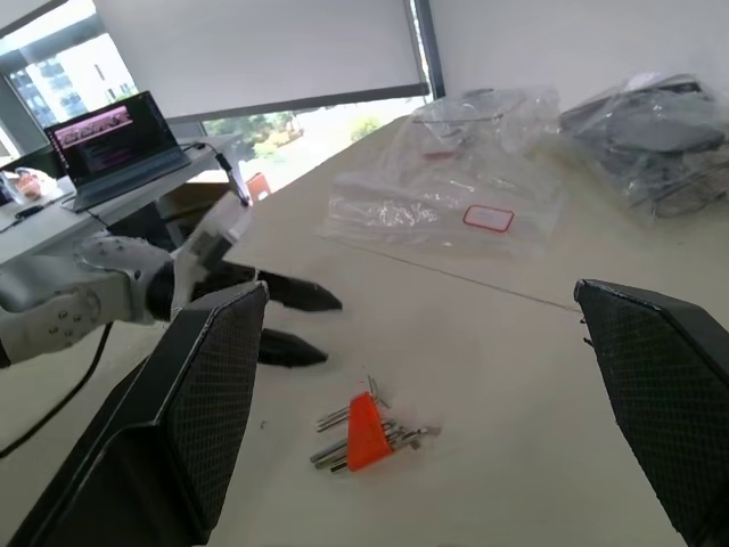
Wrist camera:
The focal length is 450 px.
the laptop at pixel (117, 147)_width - 27.4 cm
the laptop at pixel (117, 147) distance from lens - 114.2 cm
